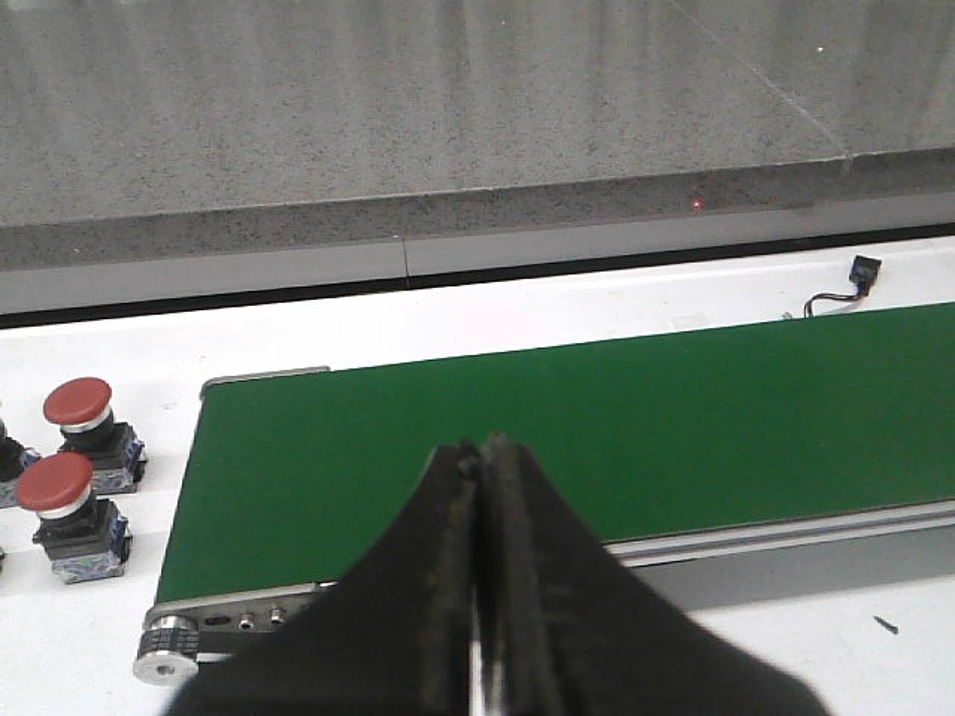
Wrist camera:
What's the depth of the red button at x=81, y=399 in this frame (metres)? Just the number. 0.443
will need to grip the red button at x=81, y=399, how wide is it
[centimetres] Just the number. 3.7
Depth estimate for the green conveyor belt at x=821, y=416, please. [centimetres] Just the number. 41.7
